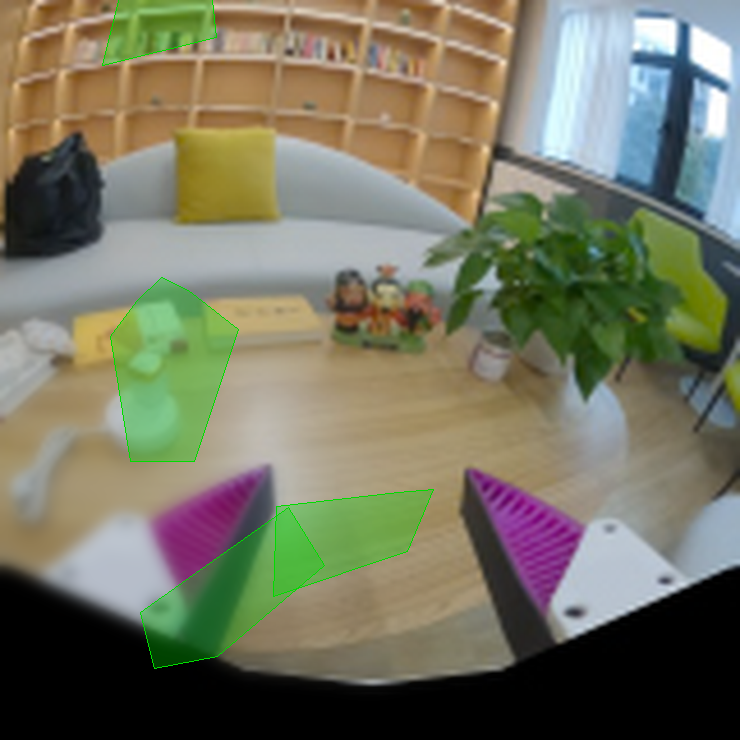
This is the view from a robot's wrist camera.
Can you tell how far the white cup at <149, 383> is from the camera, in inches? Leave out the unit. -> 16.7
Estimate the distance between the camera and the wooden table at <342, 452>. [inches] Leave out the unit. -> 19.8
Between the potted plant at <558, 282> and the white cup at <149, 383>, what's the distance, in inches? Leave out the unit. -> 23.1
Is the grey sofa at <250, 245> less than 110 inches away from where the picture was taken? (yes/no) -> yes
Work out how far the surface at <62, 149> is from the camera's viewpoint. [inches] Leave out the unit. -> 30.9
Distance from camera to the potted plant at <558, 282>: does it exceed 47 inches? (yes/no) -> no
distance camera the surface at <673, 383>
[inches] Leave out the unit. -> 76.3
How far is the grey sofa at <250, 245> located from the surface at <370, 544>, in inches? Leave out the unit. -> 39.7
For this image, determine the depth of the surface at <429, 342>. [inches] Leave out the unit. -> 30.1
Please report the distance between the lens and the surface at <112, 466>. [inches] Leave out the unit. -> 15.6
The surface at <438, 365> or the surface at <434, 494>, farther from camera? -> surface at <438, 365>
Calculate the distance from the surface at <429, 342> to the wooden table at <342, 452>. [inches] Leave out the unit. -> 13.4
